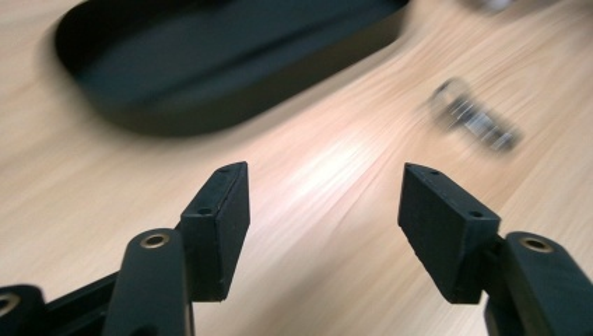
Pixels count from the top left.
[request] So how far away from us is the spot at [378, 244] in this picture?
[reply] In camera coordinates, the spot at [378, 244] has a depth of 14.3 centimetres.
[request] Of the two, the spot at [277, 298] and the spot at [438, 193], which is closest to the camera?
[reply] In the comparison between the spot at [277, 298] and the spot at [438, 193], the closer to the camera is the spot at [438, 193].
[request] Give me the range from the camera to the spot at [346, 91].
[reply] The estimated depth of the spot at [346, 91] from the camera is 20.5 centimetres.
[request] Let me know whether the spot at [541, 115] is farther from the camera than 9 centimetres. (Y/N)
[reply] Y
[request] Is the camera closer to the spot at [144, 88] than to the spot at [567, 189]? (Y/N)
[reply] N
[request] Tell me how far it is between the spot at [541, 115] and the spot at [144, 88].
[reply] Measured point to point, the spot at [541, 115] and the spot at [144, 88] are 26.0 centimetres apart.
